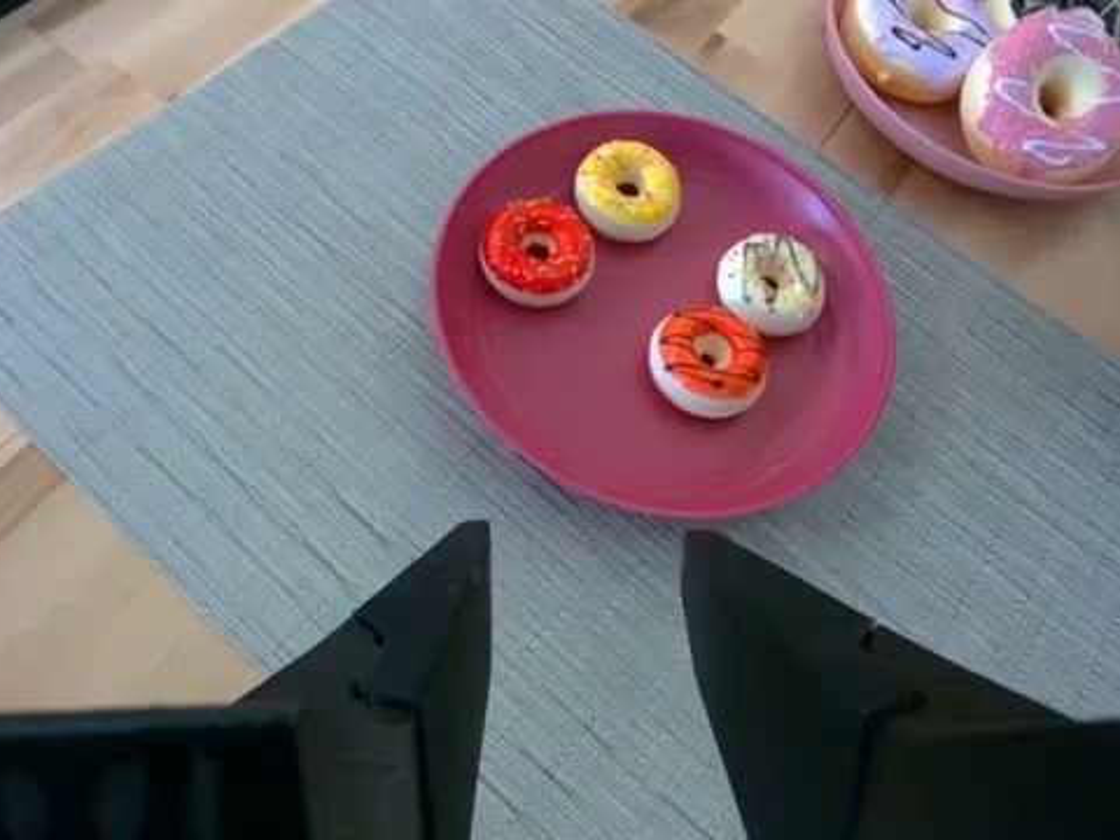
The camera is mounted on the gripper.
If motion from the white donut @ (768, 281)'s position to the red donut @ (535, 243)'s position continued one more equal step, would it end up to the right or left of the red donut @ (535, 243)?

left

Suppose the picture is shown in a mirror. Does the white donut @ (768, 281) then appear on the right?

no

